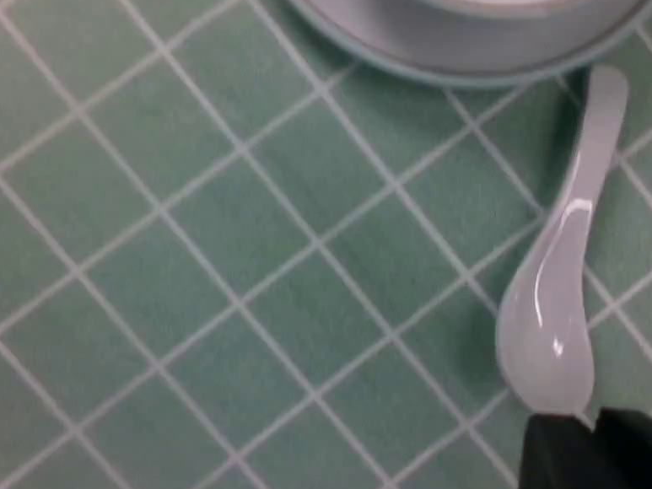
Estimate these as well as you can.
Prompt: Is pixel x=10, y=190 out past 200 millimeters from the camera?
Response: Yes.

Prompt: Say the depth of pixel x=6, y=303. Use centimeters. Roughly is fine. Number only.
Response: 28

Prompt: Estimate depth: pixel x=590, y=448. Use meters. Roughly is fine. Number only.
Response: 0.10

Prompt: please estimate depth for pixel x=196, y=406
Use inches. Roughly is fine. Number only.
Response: 11

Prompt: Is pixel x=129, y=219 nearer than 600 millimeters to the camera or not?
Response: Yes.

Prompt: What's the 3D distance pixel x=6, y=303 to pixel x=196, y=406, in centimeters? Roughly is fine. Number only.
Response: 8

